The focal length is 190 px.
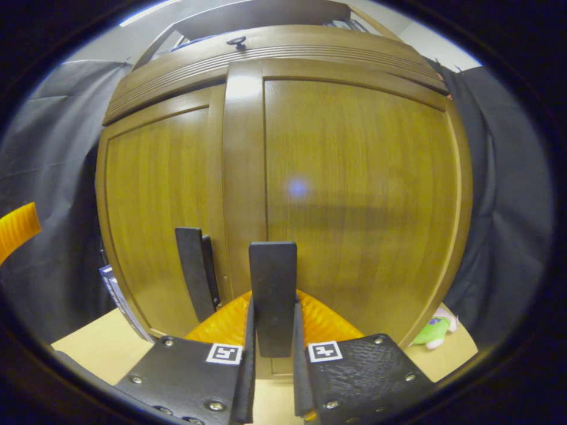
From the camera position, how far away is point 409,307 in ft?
0.604

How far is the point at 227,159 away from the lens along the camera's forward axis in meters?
0.167

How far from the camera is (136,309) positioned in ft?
0.827

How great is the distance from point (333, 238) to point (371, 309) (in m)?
0.124

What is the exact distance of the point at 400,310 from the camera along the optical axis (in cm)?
18.6

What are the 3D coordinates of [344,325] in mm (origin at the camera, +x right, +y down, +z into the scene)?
(36, 73, 87)

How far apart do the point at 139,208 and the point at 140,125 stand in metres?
0.135

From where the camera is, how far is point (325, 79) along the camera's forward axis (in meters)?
0.143

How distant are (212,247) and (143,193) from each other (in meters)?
0.129

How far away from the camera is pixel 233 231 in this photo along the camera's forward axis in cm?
17.3

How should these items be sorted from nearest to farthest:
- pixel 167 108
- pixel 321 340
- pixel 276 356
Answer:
pixel 321 340 → pixel 276 356 → pixel 167 108

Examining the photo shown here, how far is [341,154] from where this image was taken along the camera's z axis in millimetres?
161

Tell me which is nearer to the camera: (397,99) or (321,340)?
(321,340)

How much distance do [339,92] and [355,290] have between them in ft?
0.775

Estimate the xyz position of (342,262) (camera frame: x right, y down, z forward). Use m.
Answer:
(0.060, 0.056, 0.176)

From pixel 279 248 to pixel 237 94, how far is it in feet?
0.554

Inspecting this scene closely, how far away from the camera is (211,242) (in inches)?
7.51

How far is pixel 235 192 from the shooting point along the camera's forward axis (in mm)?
168

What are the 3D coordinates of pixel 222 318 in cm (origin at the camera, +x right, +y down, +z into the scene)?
(-3.6, 7.3, 9.4)

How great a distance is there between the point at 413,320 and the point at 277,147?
0.322 metres

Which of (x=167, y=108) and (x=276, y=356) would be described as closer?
(x=276, y=356)

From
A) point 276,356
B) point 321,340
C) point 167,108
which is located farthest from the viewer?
point 167,108
